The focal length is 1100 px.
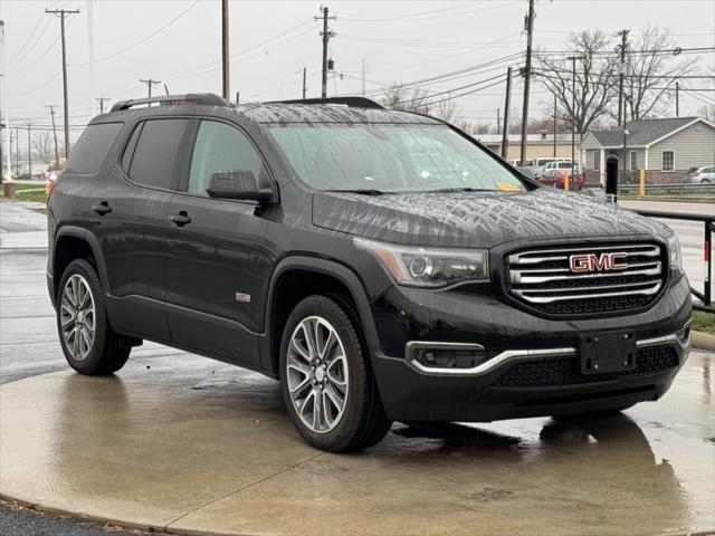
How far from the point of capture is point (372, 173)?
20.9 feet

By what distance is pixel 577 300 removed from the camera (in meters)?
5.34

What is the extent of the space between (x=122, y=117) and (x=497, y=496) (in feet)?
14.2

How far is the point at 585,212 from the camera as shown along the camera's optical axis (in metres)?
5.73

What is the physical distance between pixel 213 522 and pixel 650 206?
135 ft

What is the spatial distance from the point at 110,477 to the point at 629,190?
6120 cm

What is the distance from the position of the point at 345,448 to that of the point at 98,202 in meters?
3.02

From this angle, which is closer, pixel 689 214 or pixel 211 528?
pixel 211 528

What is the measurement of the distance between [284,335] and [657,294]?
1970 mm

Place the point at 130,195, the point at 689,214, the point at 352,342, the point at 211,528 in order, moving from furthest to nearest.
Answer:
the point at 689,214
the point at 130,195
the point at 352,342
the point at 211,528

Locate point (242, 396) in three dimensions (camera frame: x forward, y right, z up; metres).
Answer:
(7.27, -0.75, -0.85)

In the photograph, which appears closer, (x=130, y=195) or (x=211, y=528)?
(x=211, y=528)

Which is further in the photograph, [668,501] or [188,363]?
[188,363]

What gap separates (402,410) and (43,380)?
3.50m

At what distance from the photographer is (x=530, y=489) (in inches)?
202

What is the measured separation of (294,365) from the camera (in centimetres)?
593

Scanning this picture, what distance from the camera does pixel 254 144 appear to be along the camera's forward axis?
6.46 m

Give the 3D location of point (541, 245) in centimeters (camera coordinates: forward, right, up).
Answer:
(524, 87, 11)

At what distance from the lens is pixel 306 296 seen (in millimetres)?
6012

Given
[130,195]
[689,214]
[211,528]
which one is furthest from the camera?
[689,214]

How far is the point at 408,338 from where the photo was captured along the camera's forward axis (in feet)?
17.1

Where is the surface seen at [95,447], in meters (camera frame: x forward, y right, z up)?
(5.97, -1.42, -0.97)

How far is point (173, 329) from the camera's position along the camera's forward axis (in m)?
6.96
